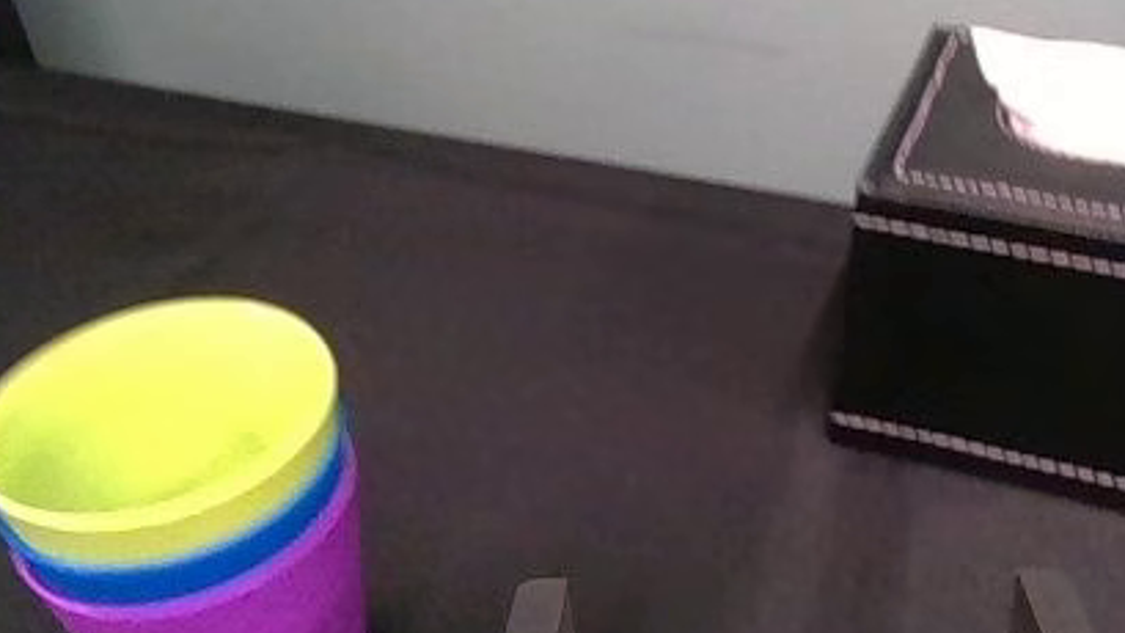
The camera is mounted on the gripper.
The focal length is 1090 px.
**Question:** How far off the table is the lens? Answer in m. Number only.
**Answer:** 0.24

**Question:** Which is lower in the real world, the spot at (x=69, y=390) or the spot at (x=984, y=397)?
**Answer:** spot at (x=984, y=397)

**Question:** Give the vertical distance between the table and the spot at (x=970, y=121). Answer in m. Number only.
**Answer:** 0.09

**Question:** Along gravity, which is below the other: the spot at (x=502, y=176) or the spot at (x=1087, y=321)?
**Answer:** spot at (x=502, y=176)

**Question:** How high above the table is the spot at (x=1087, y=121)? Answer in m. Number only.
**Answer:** 0.10

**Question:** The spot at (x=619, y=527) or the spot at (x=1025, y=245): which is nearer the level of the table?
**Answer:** spot at (x=619, y=527)

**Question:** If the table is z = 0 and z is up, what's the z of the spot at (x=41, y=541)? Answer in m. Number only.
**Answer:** 0.10

